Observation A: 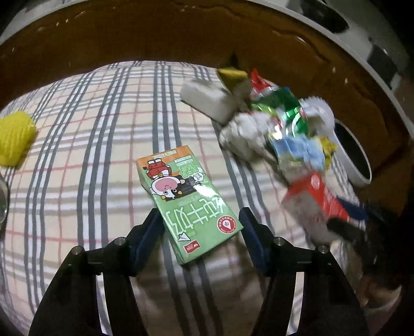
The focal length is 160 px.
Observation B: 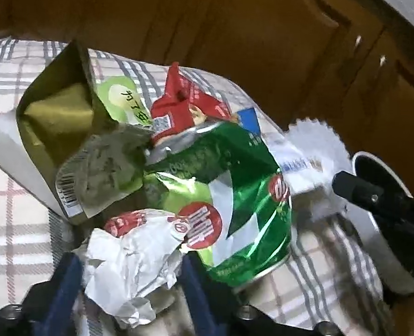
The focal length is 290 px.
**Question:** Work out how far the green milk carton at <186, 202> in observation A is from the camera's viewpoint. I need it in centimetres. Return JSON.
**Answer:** {"value_cm": 10.7}

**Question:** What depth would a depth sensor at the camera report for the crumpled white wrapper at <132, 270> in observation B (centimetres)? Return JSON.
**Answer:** {"value_cm": 9.2}

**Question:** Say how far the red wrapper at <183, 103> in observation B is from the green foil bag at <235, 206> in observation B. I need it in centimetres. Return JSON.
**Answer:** {"value_cm": 9.2}

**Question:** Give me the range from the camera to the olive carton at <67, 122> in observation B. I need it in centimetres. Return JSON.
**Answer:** {"value_cm": 8.8}

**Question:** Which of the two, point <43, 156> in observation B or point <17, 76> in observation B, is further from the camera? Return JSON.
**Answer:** {"value": "point <17, 76> in observation B"}

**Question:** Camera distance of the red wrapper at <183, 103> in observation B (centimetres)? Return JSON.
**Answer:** {"value_cm": 20.8}

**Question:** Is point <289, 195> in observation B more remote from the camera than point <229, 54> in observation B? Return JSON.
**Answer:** {"value": false}

